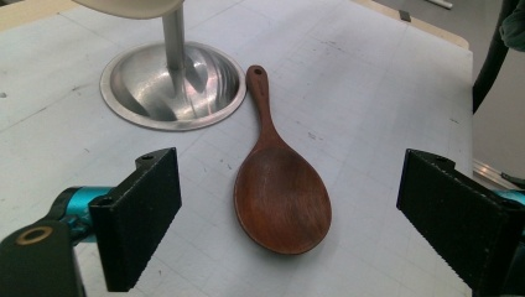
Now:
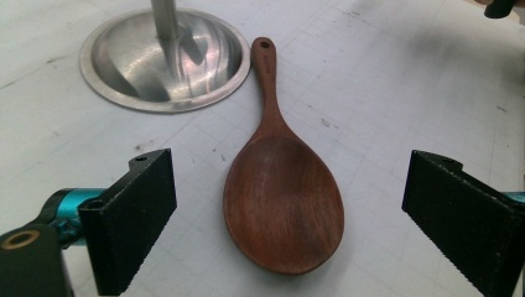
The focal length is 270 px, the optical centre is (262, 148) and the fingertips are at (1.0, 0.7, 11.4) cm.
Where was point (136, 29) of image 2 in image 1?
[146, 59]
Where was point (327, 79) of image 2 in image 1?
[311, 100]
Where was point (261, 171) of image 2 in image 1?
[262, 176]
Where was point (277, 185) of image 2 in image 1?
[276, 186]
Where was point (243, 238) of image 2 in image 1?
[252, 228]
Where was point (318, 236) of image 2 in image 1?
[312, 226]
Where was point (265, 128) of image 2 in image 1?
[263, 141]
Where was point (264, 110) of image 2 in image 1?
[261, 126]
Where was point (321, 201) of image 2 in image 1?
[312, 198]
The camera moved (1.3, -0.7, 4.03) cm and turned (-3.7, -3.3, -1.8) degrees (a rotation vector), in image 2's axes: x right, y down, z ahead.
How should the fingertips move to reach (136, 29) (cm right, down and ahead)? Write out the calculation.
In image 1: (146, 59)
Lens distortion: small
Corrected for the turn = (146, 59) rotated by (3.7, 3.3, 1.8) degrees = (165, 38)
Shift in x = 165 - 136 = 29 px
Pixels from centre = 165 - 262 = -97 px
Depth = (focal length * move right - pixels from centre * move ahead) / shift = (270 * 1.3 - (-97) * 4.03) / 29 = (351 - (-390.91)) / 29 = 741.91 / 29 = 25.6 cm
Right of the camera ~ -12.1 cm
Down from the camera ~ -11.5 cm
From the fingertips = (right, down, depth) - fingertips = (-12.1, -11.5, 25.6) - (1.0, 0.7, 11.4) = (-13.1, -12.2, 14.2) cm
Would the fingertips close on that exact spot? no
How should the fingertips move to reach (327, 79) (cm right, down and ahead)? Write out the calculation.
In image 1: (311, 100)
Lens distortion: small
Corrected for the turn = (311, 100) rotated by (3.7, 3.3, 1.8) degrees = (330, 83)
Shift in y = 83 - 79 = 4 px, too small to triangulate
Estimated depth ~ 25.9 cm
Right of the camera = (x - centre x) * depth / focal length = (327 - 262) * 25.9 / 270 = 6.2 cm
Down from the camera = (y - centre y) * depth / focal length = (79 - 148) * 25.9 / 270 = -6.6 cm
From the fingertips = (right, down, depth) - fingertips = (6.2, -6.6, 25.9) - (1.0, 0.7, 11.4) = (5.2, -7.3, 14.5) cm
Would the fingertips close on that exact spot? no
